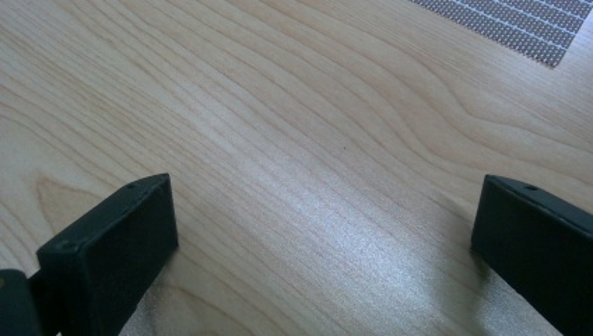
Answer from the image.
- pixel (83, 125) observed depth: 4.5 inches.
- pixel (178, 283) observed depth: 3.5 inches.
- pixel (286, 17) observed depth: 5.6 inches.
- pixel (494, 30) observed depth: 5.4 inches.
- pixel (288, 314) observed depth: 3.4 inches.
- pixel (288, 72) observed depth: 5.0 inches.
